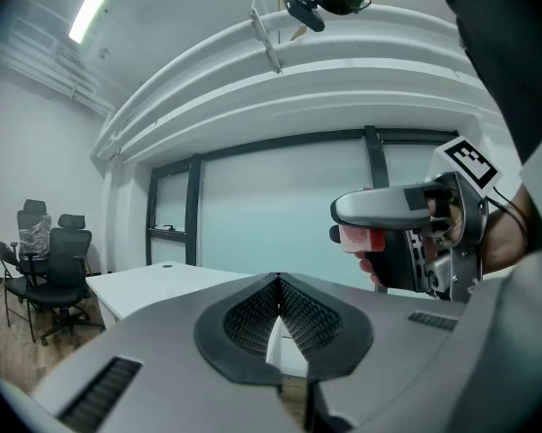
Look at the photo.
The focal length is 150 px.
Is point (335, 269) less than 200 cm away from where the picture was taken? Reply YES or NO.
YES
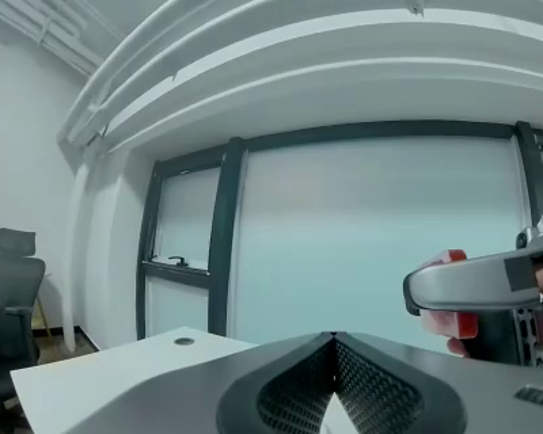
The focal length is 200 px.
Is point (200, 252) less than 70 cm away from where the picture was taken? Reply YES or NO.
NO
